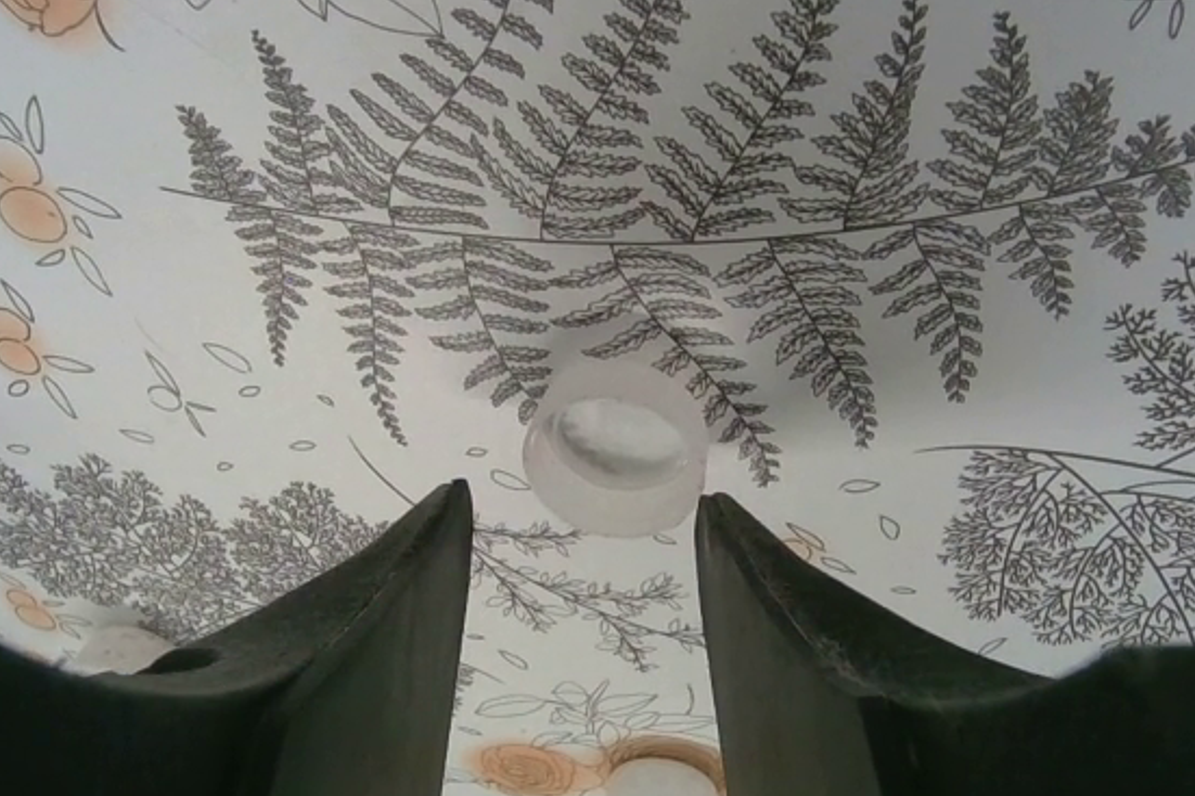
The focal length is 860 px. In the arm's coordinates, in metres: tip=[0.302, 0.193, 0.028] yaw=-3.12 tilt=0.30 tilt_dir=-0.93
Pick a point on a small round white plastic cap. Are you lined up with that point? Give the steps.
Small round white plastic cap: pixel (617, 447)
Going straight down, the gripper lands at: (599, 444)
Gap right in the image ≈ 0.003 m
Gap up in the image ≈ 0.000 m
Image right, in the arm's axes = (cos(yaw), sin(yaw)) = (cos(-3.12), sin(-3.12)) = (-1.000, -0.022)
Image up, in the arm's axes = (-sin(yaw), cos(yaw)) = (0.022, -1.000)
Move = gap right · image right + gap up · image up = 0.003 · (-1.000, -0.022) + 0.000 · (0.022, -1.000) = (-0.003, 0.000) m
New position = tip + move = (0.302, 0.193) + (-0.003, 0.000) = (0.299, 0.193) m
Distance to move = √((-0.003)² + 0.000²) = 0.003 m
Lined up (within 0.02 m)? 0.003 < 0.02, so yes
